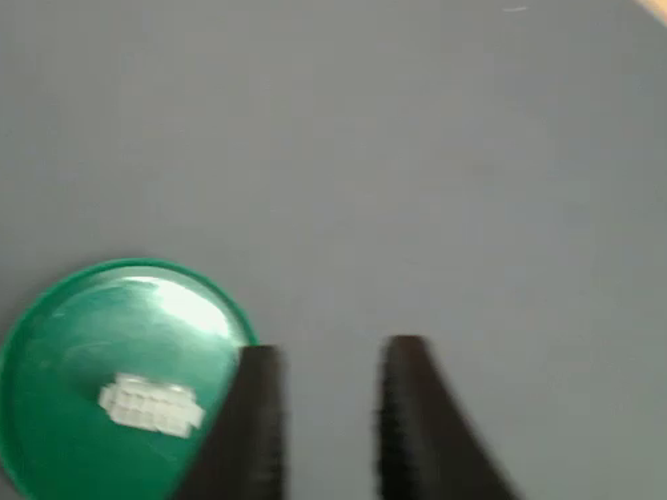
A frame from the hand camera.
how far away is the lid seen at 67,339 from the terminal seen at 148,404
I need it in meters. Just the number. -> 0.035
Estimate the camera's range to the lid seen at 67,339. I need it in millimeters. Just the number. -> 255
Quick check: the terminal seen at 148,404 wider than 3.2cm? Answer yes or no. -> no
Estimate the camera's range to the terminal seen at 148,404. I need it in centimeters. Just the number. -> 24.2
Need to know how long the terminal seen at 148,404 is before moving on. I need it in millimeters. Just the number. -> 33
